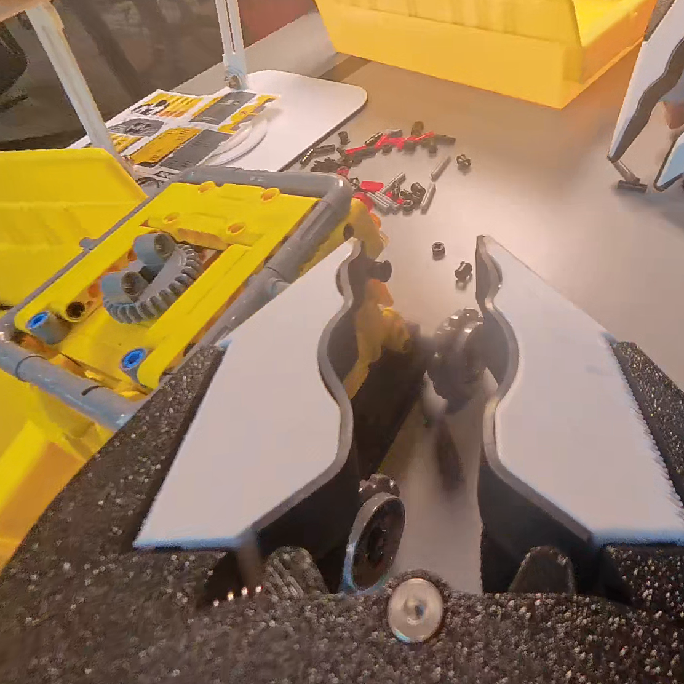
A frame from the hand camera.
What is the range offset of the loose grey toothed wheel at (456, 351) behind the surface at (502, 322)? about 9.7 cm
Is the yellow brick-built robot model at (171, 281) at less than 20 cm from the camera? yes
From the camera's viewpoint, is the surface at (117, 311) closer in than the surface at (631, 24)? yes
